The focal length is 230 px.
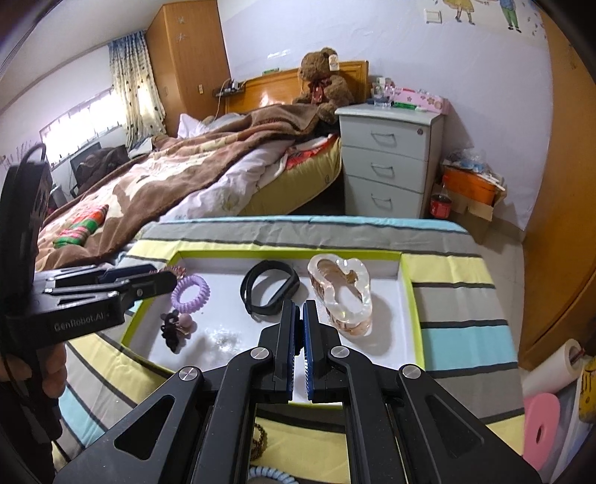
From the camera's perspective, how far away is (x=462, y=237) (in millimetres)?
266

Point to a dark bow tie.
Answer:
[175,328]

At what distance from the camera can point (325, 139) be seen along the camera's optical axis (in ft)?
3.139

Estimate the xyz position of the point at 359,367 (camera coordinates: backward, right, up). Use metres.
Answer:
(-0.068, 0.021, -0.040)

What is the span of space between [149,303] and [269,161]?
0.696 m

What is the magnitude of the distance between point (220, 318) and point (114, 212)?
2.535 feet

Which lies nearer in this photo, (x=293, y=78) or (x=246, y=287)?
(x=246, y=287)

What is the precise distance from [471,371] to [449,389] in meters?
0.029

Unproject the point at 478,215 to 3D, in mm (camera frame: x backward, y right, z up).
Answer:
(-787, 822, 155)

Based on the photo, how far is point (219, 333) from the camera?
0.693ft

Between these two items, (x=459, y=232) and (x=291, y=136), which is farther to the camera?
(x=291, y=136)

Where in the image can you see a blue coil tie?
(268, 473)

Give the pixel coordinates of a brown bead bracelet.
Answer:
(262, 441)

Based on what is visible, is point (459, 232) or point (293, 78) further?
point (293, 78)

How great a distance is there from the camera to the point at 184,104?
1.571m

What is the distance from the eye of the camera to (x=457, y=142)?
876mm

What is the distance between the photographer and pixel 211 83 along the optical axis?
1.623 m

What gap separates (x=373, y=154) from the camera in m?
0.839

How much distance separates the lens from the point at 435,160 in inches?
32.58

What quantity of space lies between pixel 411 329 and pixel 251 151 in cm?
77.4
